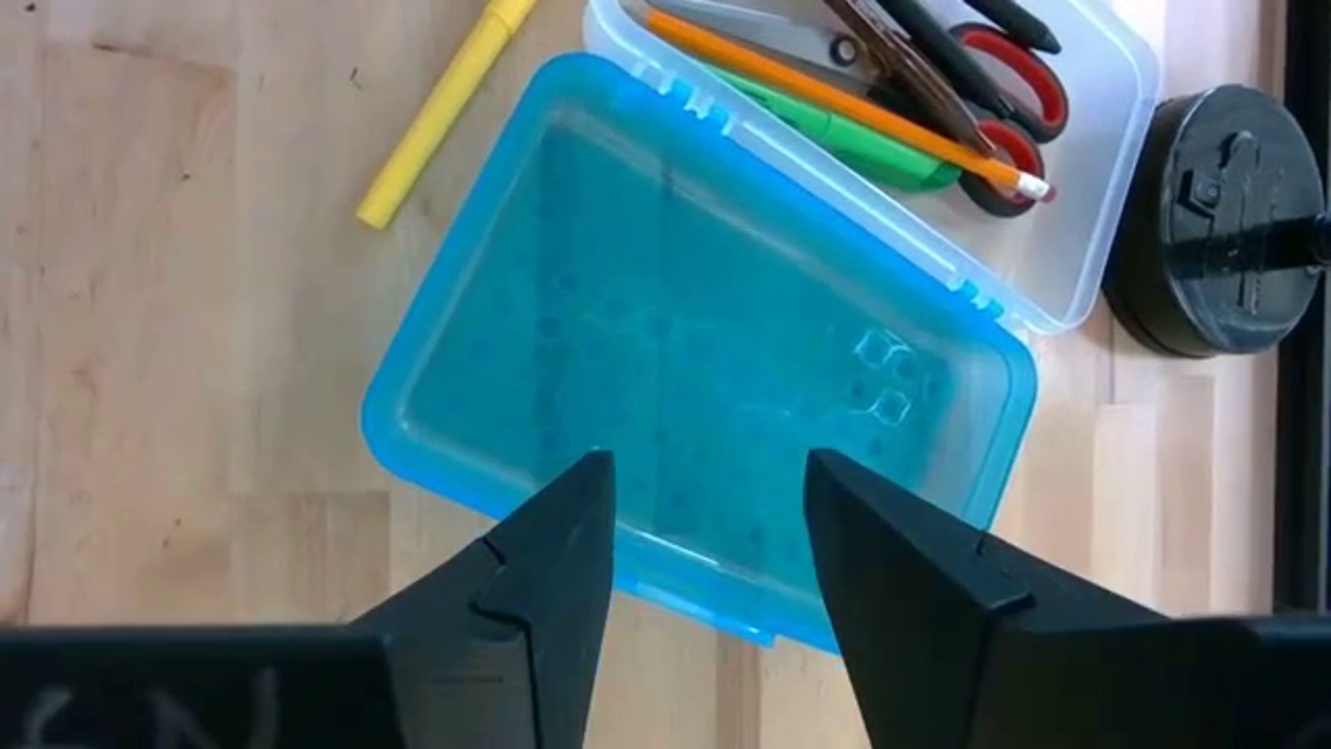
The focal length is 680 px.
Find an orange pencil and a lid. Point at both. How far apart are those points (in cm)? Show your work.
Orange pencil: pixel (718, 50), depth ≈ 23.0 cm
Lid: pixel (662, 315), depth ≈ 23.8 cm
Offset across the image ≈ 9.1 cm
Depth offset = 23.8 - 23.0 = 0.8 cm
Total distance = √(offset across the image² + depth offset²) = √(9.1² + 0.8²) = 9.1 cm
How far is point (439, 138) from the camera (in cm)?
21.2
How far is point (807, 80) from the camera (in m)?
0.24
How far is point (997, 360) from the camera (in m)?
0.27
